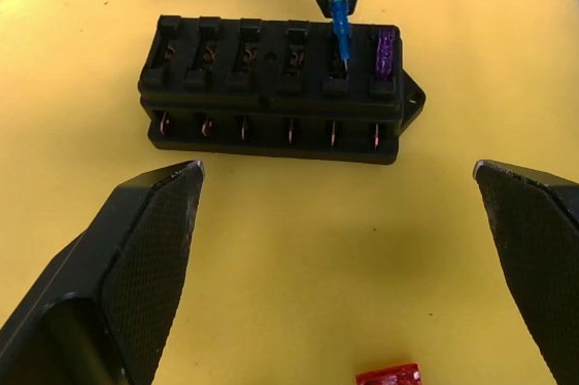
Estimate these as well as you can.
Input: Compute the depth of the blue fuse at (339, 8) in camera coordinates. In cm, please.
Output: 13.1 centimetres
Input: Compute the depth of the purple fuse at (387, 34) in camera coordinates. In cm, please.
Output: 13.9 centimetres
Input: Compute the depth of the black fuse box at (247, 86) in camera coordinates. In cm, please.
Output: 13.2 centimetres
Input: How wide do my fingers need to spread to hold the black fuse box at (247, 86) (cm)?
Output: 4.7 centimetres
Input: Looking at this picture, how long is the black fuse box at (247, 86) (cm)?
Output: 10.3 centimetres
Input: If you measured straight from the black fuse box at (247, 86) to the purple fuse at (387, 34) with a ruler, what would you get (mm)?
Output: 51 millimetres
